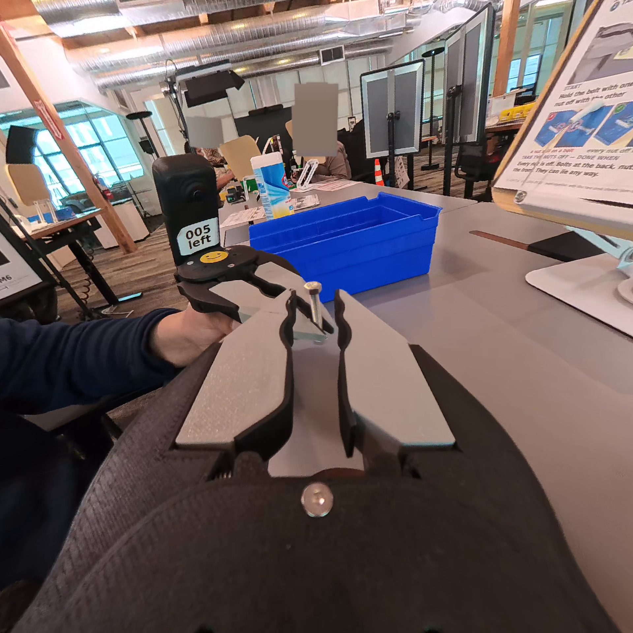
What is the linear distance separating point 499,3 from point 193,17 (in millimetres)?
5148

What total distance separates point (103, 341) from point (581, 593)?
419mm

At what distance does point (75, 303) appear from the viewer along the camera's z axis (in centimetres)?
292.9

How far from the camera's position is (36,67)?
3717 mm

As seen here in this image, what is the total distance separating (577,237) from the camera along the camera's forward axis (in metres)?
0.436

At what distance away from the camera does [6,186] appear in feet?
11.893

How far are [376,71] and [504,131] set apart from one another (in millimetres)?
2085

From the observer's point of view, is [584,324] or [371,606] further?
[584,324]

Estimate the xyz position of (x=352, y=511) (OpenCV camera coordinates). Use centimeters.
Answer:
(0.6, 3.5, 4.8)

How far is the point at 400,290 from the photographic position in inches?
16.21

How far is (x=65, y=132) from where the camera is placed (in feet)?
12.137

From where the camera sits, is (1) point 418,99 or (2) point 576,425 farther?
(1) point 418,99

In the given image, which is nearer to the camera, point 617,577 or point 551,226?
point 617,577

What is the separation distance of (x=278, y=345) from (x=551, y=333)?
0.321m

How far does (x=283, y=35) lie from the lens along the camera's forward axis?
15.773 ft

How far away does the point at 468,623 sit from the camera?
3.7 centimetres

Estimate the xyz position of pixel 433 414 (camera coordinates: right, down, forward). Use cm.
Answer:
(3.1, 2.6, 7.0)

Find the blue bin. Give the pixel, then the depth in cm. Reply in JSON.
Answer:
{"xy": [346, 250], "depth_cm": 37.3}
